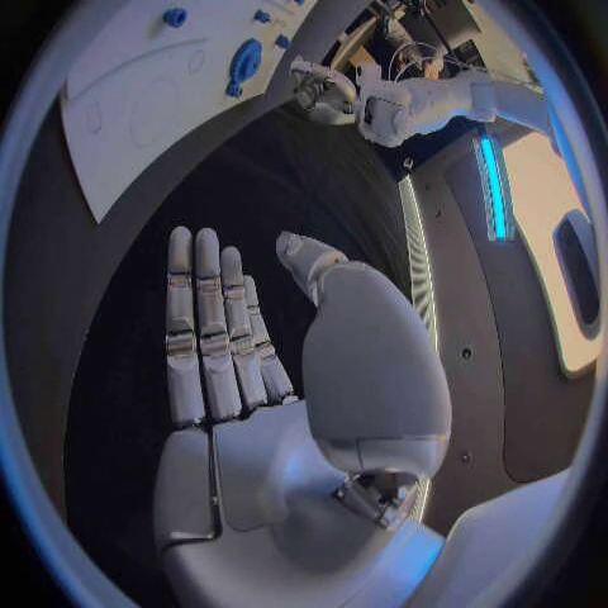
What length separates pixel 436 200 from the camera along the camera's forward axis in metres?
1.499

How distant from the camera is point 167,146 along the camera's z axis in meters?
0.141

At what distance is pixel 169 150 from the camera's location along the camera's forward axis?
0.489ft

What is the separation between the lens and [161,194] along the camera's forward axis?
19.3cm

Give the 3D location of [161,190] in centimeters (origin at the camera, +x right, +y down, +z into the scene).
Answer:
(-21.0, -13.9, 18.7)

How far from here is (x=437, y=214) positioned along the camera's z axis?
144.2 cm

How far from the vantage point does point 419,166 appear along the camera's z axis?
1.890 m

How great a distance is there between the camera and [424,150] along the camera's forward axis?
5.544 ft

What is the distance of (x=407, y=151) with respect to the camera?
1840 mm

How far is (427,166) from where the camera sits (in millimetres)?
1756
